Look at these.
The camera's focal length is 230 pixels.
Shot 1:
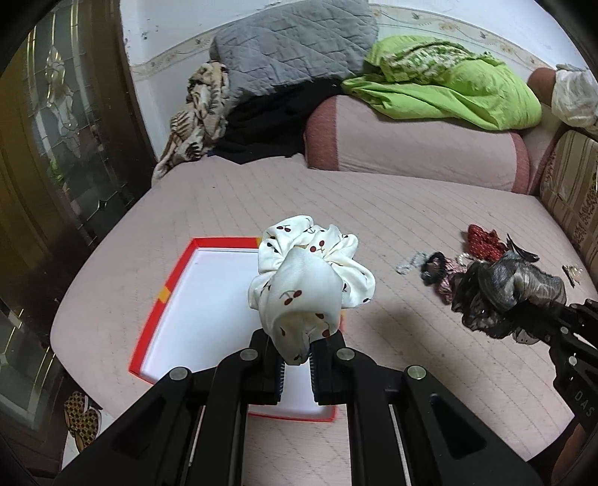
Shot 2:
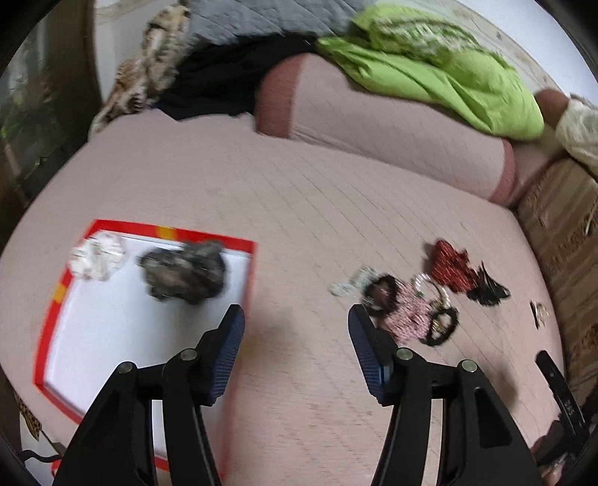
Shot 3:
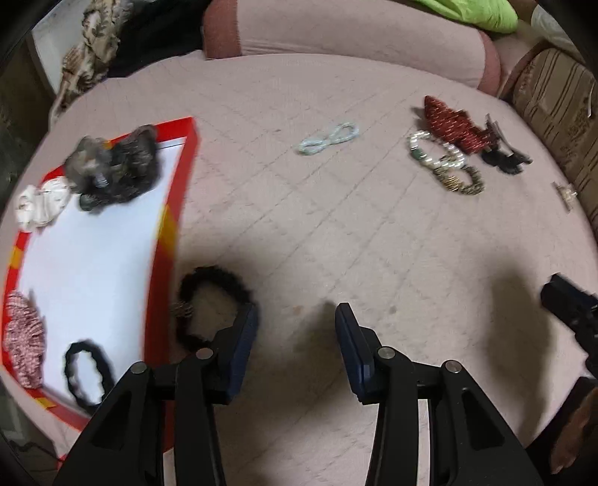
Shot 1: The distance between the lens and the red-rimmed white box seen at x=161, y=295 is 30.5 cm.
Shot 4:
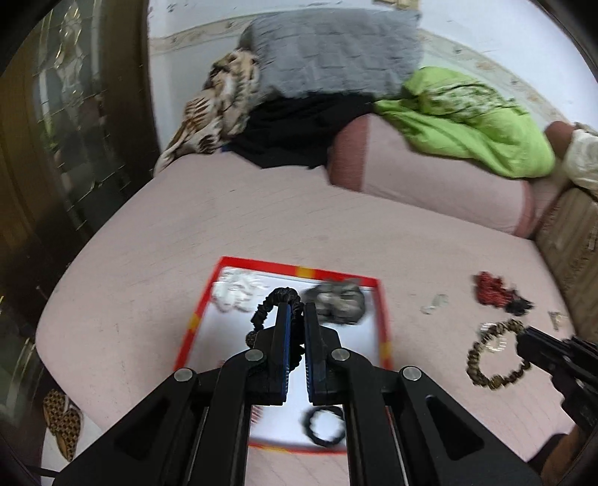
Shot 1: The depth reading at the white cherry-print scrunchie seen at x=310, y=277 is 8.7 cm.
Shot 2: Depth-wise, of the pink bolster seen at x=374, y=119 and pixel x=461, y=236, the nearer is pixel x=461, y=236.
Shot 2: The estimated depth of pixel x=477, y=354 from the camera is 23.8 cm.
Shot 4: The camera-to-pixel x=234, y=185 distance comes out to 58.3 cm.
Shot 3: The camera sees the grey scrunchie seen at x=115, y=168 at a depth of 12.0 cm.
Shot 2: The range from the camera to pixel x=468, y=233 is 39.0 cm.
